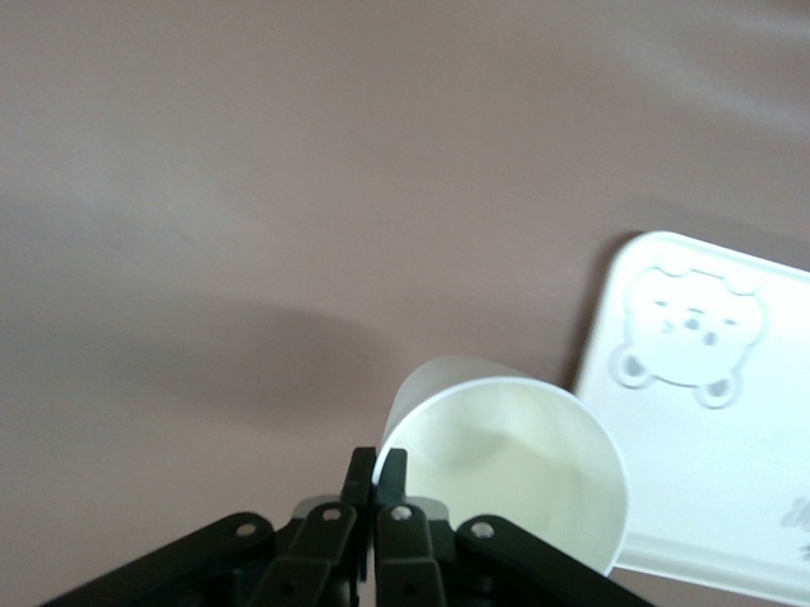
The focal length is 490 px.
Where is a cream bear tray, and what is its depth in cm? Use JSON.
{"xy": [696, 369], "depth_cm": 32.4}
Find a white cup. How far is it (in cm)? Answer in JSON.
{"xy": [499, 441], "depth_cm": 20.6}
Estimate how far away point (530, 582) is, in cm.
9.5
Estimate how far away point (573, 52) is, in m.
0.304
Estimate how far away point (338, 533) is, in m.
0.113
